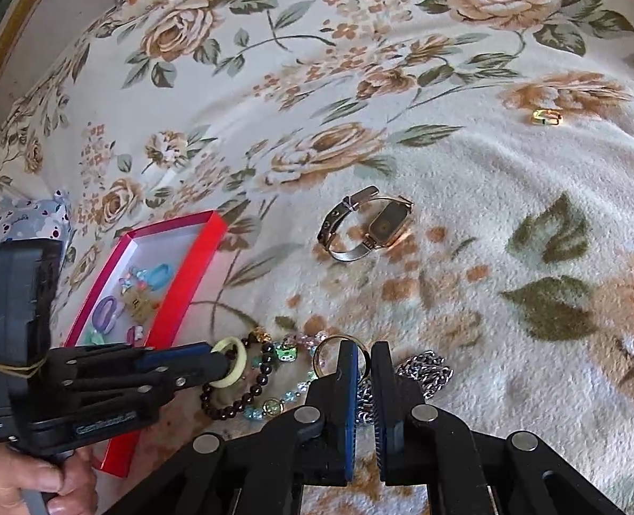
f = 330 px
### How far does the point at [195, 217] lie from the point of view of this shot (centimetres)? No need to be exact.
37 centimetres

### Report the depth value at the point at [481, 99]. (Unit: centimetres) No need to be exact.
29 centimetres

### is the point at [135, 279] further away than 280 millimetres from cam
yes

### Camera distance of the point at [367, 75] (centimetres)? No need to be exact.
44 centimetres

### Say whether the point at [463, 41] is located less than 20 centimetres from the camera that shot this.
no

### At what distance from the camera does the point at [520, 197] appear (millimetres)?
186 millimetres

